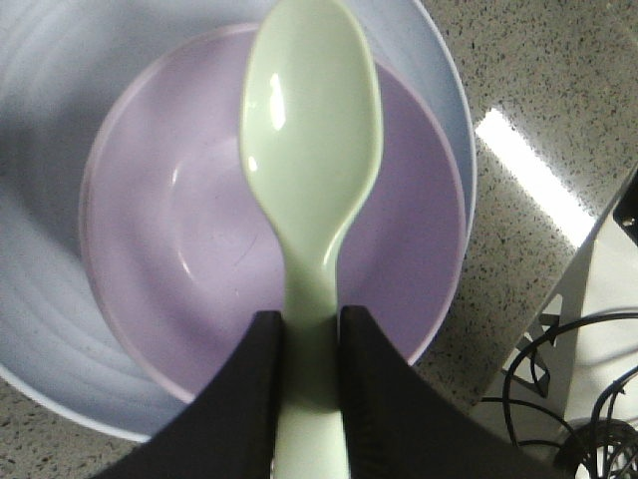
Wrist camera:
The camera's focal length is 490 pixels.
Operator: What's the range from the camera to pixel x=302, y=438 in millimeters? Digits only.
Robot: 107
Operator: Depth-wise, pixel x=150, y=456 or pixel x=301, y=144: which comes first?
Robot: pixel x=150, y=456
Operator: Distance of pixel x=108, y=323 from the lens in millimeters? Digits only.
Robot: 162
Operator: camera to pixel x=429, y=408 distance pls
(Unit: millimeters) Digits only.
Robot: 76
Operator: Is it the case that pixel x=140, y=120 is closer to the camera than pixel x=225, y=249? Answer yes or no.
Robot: Yes
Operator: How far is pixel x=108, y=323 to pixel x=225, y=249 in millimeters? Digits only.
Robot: 58
